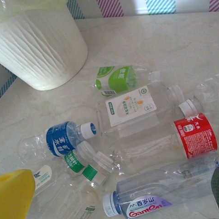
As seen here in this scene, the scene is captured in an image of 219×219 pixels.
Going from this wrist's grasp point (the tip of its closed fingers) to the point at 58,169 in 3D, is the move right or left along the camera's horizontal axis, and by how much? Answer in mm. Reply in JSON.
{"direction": "left", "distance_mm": 111}

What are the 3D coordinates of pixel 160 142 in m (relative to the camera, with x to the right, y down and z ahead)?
(0.080, 0.051, 0.272)

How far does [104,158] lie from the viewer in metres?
0.305

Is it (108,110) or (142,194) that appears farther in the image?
(108,110)

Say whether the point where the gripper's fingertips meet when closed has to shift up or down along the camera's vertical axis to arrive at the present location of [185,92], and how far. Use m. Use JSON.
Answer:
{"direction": "up", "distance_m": 0.071}

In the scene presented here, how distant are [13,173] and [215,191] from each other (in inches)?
3.91

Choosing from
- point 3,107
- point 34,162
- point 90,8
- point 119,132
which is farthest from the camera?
point 90,8

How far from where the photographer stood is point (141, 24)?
53.7 cm

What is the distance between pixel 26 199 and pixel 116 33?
0.551 metres

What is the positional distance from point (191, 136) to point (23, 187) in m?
0.229

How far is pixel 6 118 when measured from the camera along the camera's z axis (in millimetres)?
543

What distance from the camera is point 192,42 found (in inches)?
16.60

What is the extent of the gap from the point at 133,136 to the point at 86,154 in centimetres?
9.1

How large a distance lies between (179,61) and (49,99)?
1.163 feet

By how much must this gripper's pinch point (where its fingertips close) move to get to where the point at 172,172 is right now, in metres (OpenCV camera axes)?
(0.083, 0.054, 0.158)

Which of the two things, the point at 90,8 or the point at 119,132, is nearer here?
the point at 119,132

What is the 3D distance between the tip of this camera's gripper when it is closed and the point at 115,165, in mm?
201

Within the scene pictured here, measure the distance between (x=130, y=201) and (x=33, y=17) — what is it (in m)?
0.379

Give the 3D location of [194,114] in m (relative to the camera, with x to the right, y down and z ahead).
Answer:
(0.145, 0.008, 0.294)

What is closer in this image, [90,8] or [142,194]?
[142,194]

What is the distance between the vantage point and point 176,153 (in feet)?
0.939

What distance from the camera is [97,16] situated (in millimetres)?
653

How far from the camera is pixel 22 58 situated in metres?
0.414

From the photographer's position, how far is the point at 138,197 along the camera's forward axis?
0.791 ft

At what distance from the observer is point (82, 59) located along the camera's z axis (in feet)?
1.694

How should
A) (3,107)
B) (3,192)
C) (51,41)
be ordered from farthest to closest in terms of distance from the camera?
1. (3,107)
2. (51,41)
3. (3,192)

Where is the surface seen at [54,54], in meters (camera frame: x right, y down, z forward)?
(-0.132, -0.133, 0.436)
